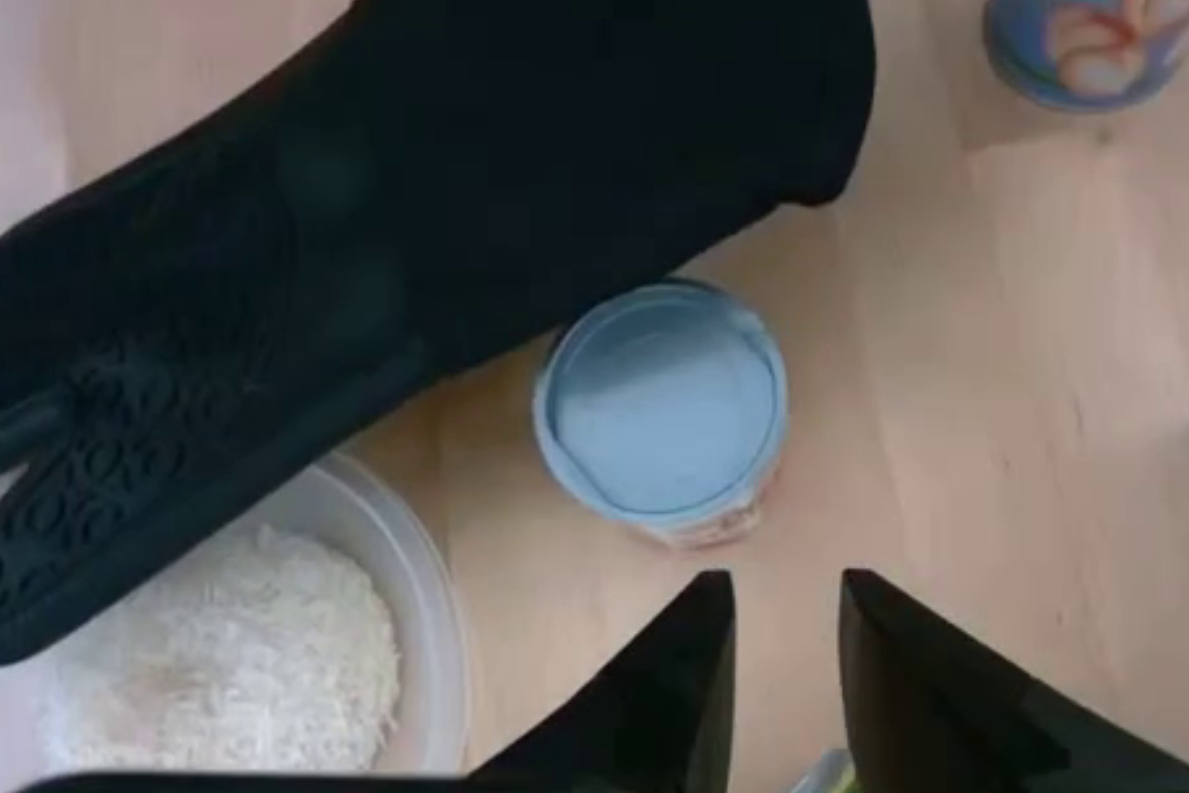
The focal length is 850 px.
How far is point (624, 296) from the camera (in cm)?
22.2
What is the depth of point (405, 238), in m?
0.214
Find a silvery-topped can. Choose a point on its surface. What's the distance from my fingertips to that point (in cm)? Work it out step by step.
Where the fingertips would meet: pixel (781, 603), depth ≈ 11.0 cm
Silvery-topped can: pixel (1088, 32), depth ≈ 24.5 cm
Forward = object depth - fingertip depth = 24.5 - 11.0 = 13.5 cm
Right of the fingertips ≈ 10.3 cm
Down from the fingertips ≈ -14.3 cm
Total distance = √(forward² + right² + down²) = √(13.5² + 10.3² + (-14.3)²) = 22.2 cm
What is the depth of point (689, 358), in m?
0.220
